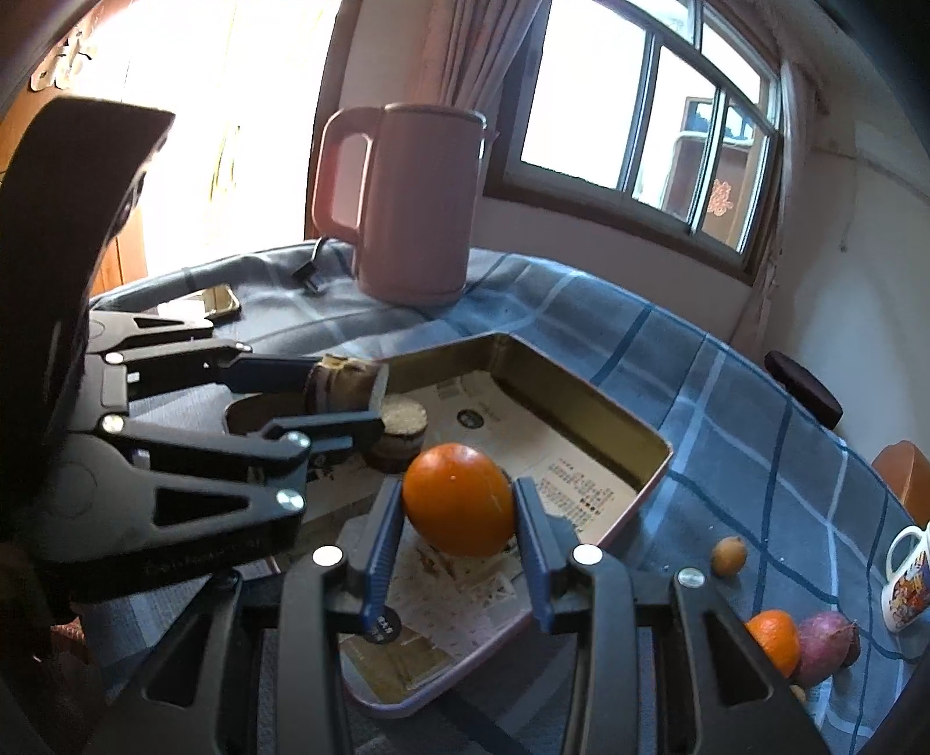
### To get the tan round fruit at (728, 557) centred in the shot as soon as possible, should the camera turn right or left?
right

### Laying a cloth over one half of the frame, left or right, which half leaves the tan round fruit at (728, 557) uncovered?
left

